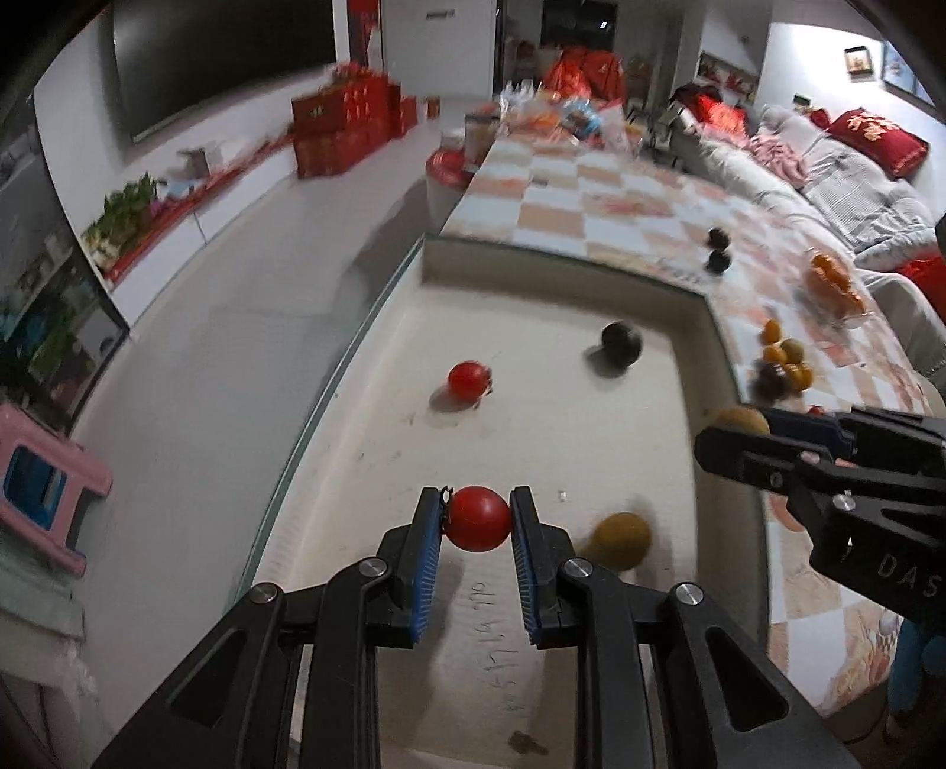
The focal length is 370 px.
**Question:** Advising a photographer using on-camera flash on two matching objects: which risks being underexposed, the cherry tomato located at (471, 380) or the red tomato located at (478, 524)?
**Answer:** The cherry tomato

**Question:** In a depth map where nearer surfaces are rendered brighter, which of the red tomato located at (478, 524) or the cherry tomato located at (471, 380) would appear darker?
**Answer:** The cherry tomato

